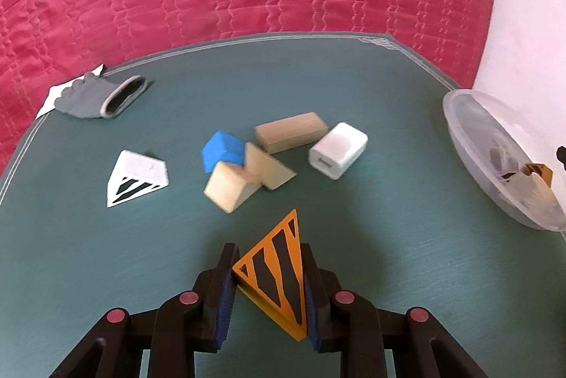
> If I want to set a napkin beside the white charger on the side facing the grey glove, which side of the white charger is that in the image, right or left?
left
> One person says the blue block at [223, 147] is left of the white charger in the camera view; another says right. Which word did the mistaken person use: right or left?
right
> If the aim is to nudge the blue block at [223, 147] so it ends up further from the grey glove, should the gripper contact the blue block at [223, 147] on its left or right side from the camera's perspective?
left
> In a camera coordinate system whose z axis points into the scene, would the white charger sit at a higher z than the grey glove?
no
